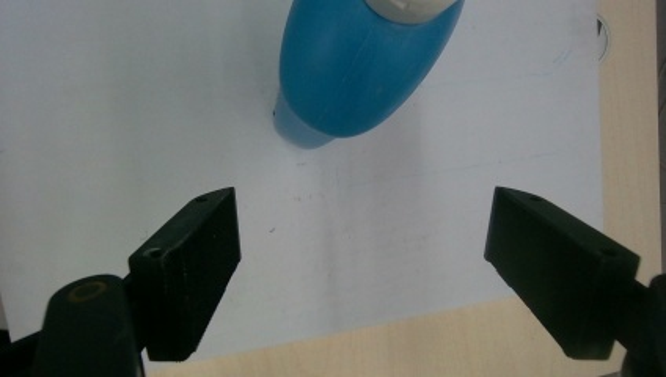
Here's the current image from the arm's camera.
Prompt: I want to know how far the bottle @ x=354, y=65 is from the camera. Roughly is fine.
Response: ~4 in

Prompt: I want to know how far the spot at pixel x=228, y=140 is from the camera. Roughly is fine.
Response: ~10 in

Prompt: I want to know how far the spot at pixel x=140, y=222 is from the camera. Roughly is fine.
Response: ~10 in

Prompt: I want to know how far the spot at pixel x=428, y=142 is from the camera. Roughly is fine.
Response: ~11 in

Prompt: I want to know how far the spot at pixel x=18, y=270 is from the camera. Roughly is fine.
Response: ~9 in

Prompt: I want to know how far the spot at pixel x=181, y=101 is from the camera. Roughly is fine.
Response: ~10 in

